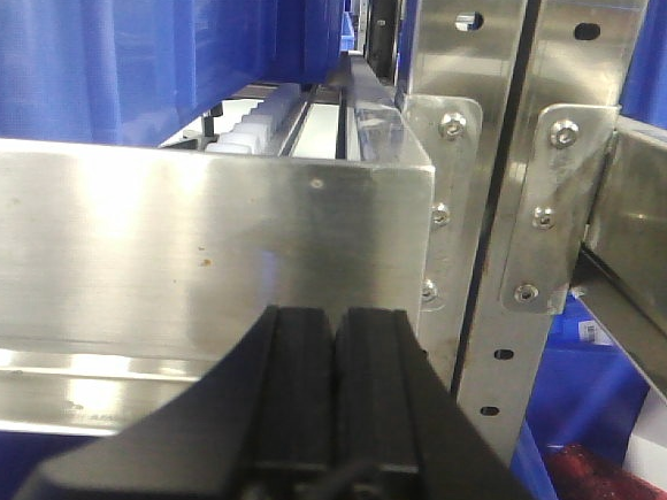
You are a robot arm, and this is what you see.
Judging by eye, the spot at [560, 159] is 29 cm from the camera.
The camera is separated from the spot at [460, 294] by 33 cm.
As for the spot at [108, 128] and the spot at [573, 177], the farther away is the spot at [573, 177].
The distance between the camera and the spot at [439, 360] comes out to 36 cm.
